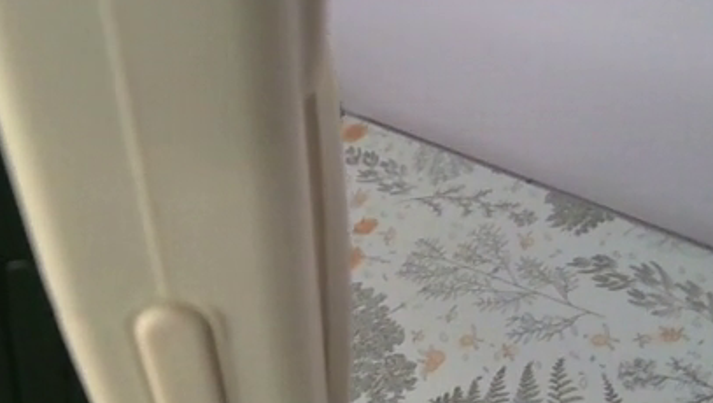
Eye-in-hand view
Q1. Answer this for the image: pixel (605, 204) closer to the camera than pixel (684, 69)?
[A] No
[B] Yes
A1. [A] No

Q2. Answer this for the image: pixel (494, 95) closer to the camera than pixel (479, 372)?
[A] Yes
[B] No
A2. [B] No

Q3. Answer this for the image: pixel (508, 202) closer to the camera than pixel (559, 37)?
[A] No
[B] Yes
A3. [A] No

